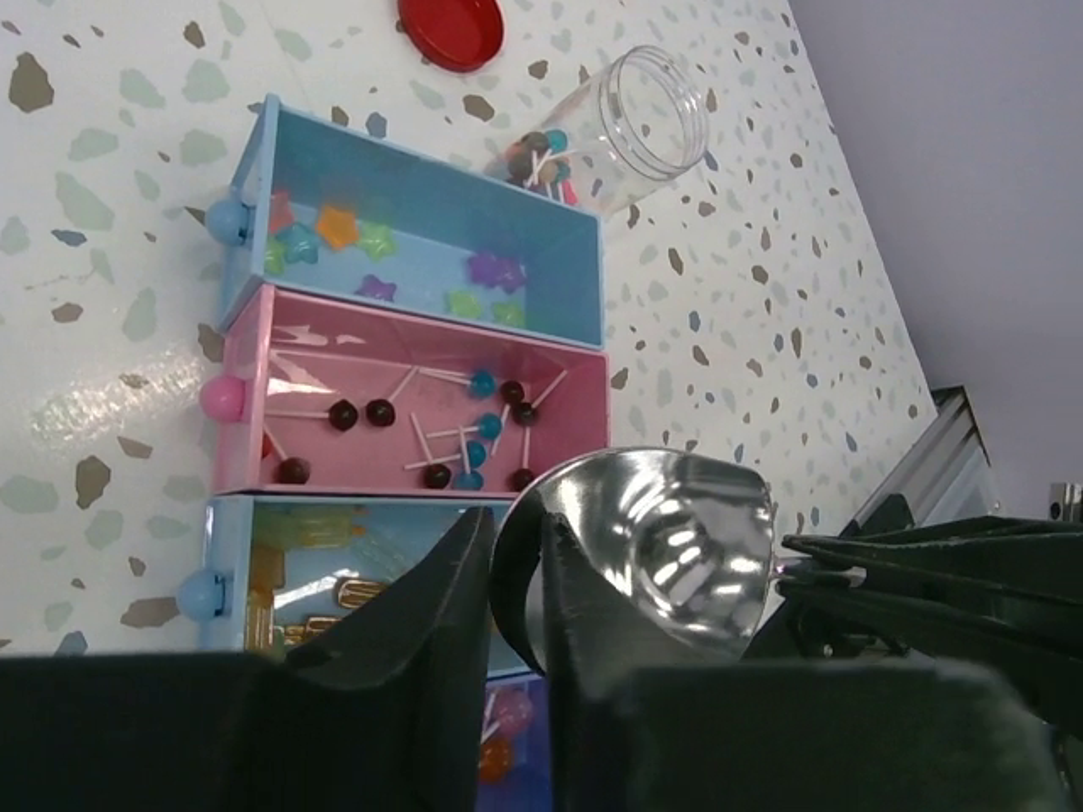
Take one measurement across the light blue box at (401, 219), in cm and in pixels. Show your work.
Physical size ≈ 18.3 cm
Edges: (209, 210), (599, 230)
Apparent size = √((599 - 209)² + (230 - 210)²) = 391 px
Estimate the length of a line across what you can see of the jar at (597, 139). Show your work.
Physical size ≈ 6.0 cm
Edges: (566, 98), (641, 197)
Apparent size = √((641 - 566)² + (197 - 98)²) = 124 px
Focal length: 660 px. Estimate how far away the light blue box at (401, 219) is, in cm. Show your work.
Distance from the camera = focal length × physical size / apparent size = 660 × 18.3 / 391 = 30.9 cm
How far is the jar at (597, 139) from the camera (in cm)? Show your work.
Distance from the camera = focal length × physical size / apparent size = 660 × 6.0 / 124 = 31.9 cm
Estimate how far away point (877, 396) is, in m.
0.621
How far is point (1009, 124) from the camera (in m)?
0.577
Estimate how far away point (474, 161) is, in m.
0.389
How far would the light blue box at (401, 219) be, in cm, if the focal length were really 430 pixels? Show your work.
Distance from the camera = focal length × physical size / apparent size = 430 × 18.3 / 391 = 20.1 cm
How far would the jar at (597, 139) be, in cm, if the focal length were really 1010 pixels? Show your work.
Distance from the camera = focal length × physical size / apparent size = 1010 × 6.0 / 124 = 48.9 cm
